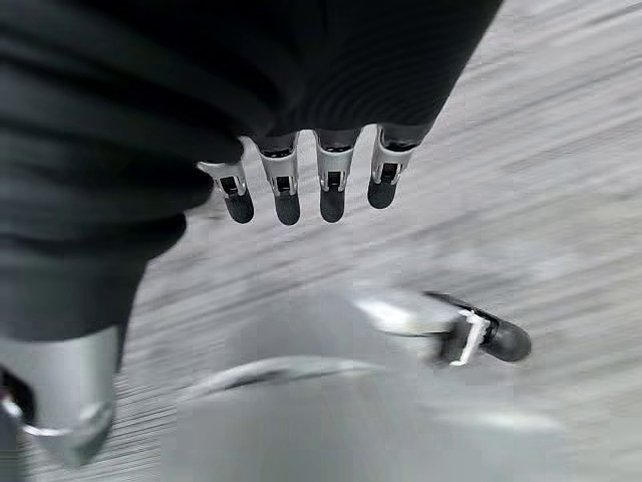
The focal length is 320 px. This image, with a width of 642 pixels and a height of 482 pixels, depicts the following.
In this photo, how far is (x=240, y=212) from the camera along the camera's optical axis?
202 mm

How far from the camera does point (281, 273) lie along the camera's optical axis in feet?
2.21

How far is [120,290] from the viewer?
0.240ft

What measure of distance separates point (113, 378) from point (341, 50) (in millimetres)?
152

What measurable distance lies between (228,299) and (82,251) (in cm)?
66.1

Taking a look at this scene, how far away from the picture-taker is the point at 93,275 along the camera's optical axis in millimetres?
67

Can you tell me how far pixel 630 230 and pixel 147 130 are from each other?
2.372ft

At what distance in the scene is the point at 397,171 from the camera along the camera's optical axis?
136mm

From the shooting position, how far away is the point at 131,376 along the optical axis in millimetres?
760

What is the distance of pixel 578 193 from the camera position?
1.766 feet

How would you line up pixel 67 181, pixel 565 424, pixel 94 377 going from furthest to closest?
pixel 565 424 > pixel 94 377 > pixel 67 181

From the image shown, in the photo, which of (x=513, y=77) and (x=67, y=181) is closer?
(x=67, y=181)

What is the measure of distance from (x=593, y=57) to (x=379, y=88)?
2.519 ft

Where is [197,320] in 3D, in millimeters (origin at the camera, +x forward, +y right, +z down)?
(720, -245, 144)

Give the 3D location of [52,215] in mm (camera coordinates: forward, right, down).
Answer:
(53, -42, -7)

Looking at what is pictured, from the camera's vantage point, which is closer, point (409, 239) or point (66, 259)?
point (66, 259)

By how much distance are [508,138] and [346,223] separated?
0.33 meters

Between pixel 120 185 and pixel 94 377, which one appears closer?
pixel 120 185

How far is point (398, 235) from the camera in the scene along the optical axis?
613mm

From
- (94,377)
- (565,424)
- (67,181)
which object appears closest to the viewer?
(67,181)

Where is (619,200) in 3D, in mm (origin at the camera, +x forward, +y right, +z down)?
(520, 520, -94)

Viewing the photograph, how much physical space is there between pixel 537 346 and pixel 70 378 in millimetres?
641

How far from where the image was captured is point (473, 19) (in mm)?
50
